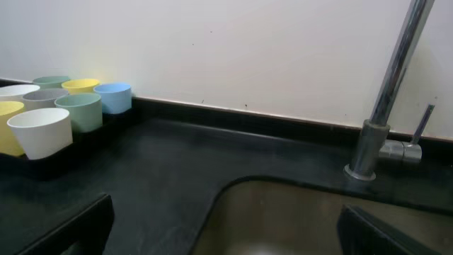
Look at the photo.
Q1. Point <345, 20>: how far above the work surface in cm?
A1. 23.8

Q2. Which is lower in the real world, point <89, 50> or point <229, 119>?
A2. point <229, 119>

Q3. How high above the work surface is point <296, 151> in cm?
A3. 0.0

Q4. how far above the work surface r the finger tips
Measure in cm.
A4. 17.0

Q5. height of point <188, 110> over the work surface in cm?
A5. 3.3

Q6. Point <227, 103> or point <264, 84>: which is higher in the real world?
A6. point <264, 84>

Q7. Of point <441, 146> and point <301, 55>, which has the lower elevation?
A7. point <441, 146>

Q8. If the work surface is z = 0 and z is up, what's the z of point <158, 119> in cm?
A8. 0.0

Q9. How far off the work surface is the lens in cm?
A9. 24.6

